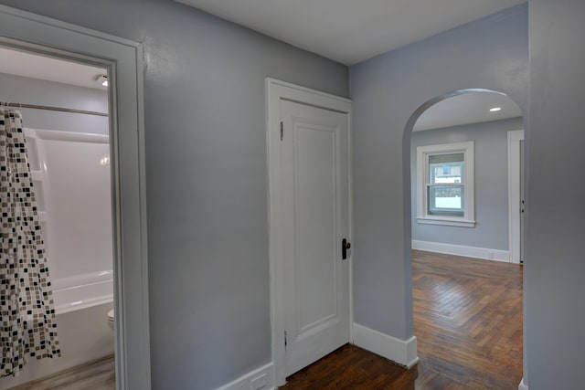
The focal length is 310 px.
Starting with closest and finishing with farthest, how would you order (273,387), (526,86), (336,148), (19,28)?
(19,28), (526,86), (273,387), (336,148)

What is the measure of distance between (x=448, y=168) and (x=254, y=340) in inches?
205

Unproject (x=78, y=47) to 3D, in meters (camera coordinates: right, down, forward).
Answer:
(-0.93, -0.64, 1.32)

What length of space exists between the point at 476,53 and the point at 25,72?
3474mm

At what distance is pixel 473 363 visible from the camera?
231cm

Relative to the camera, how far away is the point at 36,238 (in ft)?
7.57

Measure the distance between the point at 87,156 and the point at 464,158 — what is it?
569cm

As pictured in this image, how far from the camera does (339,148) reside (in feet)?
8.27

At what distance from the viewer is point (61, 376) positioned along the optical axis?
7.74ft

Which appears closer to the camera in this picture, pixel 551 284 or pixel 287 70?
pixel 551 284

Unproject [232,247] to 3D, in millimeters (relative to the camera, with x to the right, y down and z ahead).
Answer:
(-367, 325, 1879)

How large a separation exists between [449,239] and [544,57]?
16.4 feet

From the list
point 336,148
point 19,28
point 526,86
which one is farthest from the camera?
point 336,148

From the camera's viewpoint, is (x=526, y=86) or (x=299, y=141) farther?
(x=299, y=141)

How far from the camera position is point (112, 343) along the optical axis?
8.59 feet

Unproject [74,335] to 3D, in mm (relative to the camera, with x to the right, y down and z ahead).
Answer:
(-1748, 1129, 2459)

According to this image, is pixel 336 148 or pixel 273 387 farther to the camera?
pixel 336 148

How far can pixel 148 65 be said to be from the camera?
60.8 inches

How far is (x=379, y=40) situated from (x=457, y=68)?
1.81 feet

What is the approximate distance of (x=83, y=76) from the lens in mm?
2701

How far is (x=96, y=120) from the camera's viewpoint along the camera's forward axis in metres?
3.10

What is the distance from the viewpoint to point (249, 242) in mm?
1962

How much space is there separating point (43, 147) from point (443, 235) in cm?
615
